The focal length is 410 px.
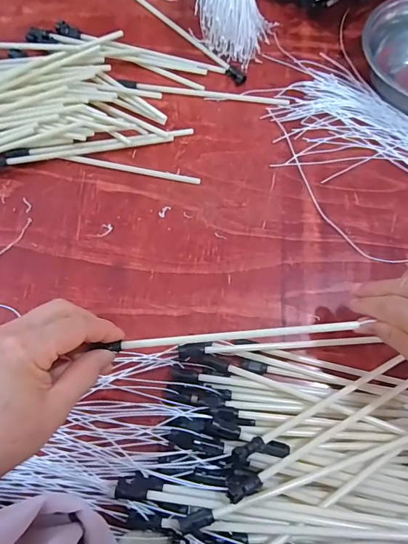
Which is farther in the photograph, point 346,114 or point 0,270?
point 346,114

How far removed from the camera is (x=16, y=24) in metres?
0.521

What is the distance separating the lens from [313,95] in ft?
1.576

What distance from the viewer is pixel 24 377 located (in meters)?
0.236

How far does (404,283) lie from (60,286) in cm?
29.9

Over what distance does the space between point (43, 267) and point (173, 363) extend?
16.1cm

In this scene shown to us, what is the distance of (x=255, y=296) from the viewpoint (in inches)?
15.57

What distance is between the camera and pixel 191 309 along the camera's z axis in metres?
0.385

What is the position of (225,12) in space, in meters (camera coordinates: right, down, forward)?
(0.022, -0.274, 0.446)

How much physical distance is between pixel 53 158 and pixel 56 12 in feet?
0.736

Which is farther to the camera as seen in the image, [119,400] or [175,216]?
[175,216]

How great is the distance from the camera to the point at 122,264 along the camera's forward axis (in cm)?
40.3

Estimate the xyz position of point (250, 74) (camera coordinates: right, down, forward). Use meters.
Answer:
(0.055, -0.237, 0.503)

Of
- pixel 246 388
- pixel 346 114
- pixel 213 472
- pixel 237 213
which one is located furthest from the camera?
pixel 346 114

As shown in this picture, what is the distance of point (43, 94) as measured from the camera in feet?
1.435

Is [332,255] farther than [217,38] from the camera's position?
No

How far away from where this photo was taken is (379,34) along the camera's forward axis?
18.89 inches

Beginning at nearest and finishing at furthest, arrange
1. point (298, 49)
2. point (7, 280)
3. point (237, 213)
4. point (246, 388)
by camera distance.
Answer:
point (246, 388)
point (7, 280)
point (237, 213)
point (298, 49)

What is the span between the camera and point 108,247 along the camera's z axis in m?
0.409

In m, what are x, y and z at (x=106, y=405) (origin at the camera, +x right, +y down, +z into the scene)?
(-0.085, 0.116, 0.345)

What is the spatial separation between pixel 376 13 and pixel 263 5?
14.5cm

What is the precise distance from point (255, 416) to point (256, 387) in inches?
0.95

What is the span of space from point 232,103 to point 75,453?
40.5 centimetres
